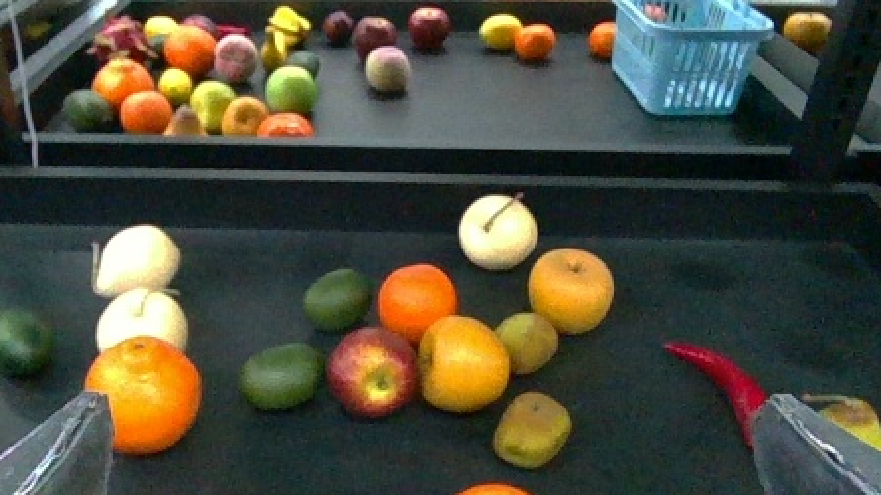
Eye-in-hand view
Question: Sorting the image centre and the pale-blue basket located at (685,64) by x descending, which comes first, the centre or the object?
Answer: the object

Question: Suppose the pale rounded fruit located at (571,282) was accidentally set down in the red apple located at (373,365)'s spot. To return it, should it go left or right in this view?
Answer: right

Question: For a vector drawn from the red apple located at (373,365) to the pale rounded fruit located at (571,282) in image coordinates, does its horizontal component point left or right?
Answer: right

Question: A card covers exactly one half of the image, right or left. Which half must it be if the pale-blue basket located at (685,64) is hidden?
Answer: right

Question: Cropping away the upper part of the picture bit by bit, which of the red apple located at (373,365) or the pale rounded fruit located at (571,282) is the last to remain?
Answer: the red apple

